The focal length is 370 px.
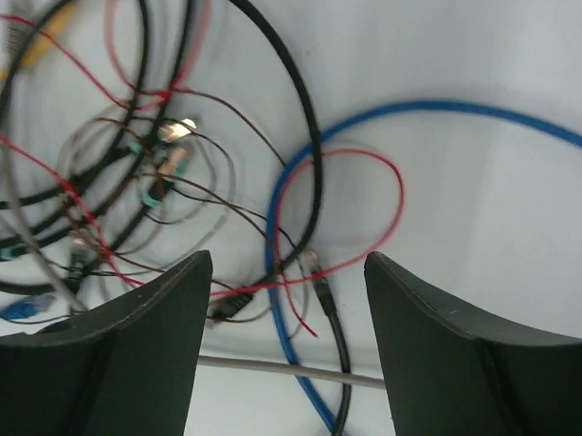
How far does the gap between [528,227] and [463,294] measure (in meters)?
0.053

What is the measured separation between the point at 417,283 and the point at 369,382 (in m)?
0.158

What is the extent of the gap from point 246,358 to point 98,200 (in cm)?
14.8

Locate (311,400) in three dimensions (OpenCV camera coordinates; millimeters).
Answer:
(13, 123, 250)

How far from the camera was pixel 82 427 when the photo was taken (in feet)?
0.208

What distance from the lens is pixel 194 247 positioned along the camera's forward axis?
0.813ft

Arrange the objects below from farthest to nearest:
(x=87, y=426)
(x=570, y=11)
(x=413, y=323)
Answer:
(x=570, y=11) → (x=413, y=323) → (x=87, y=426)

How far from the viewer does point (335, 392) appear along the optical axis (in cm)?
24.9

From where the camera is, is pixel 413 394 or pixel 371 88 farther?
pixel 371 88

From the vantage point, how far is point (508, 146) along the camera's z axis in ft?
0.668

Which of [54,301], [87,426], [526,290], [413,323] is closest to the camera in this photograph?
[87,426]

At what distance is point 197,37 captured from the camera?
22.3 centimetres

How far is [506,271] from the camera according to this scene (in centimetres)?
21.6

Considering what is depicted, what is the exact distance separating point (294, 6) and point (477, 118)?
0.395ft

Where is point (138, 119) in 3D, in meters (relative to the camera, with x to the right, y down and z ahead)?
(-0.097, -0.062, 0.235)

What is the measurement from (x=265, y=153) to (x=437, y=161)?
101 millimetres

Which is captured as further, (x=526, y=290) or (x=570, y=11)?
(x=526, y=290)

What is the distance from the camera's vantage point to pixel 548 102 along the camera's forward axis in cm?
19.6

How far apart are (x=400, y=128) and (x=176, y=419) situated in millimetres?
180

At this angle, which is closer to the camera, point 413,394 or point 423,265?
point 413,394

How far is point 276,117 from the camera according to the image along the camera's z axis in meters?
0.223

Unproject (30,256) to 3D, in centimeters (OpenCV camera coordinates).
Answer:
(-19.3, 2.9, 27.3)

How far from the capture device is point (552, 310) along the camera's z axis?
8.45 inches
